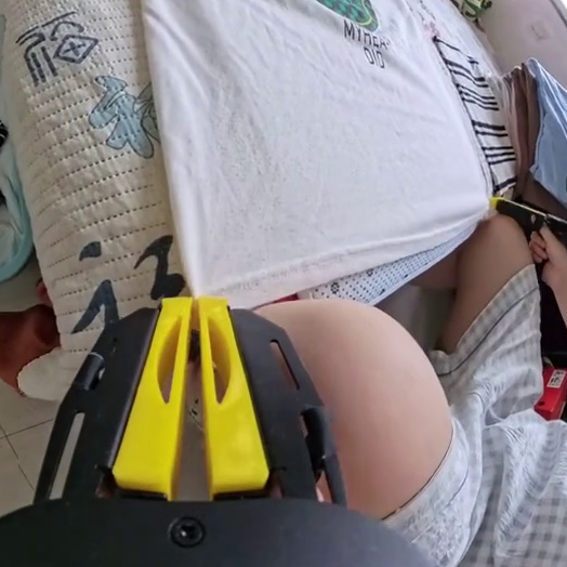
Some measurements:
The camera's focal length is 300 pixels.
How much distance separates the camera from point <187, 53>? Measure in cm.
around 19.0 centimetres

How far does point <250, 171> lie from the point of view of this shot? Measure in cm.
around 20.7 centimetres

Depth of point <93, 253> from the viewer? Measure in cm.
around 16.0 centimetres

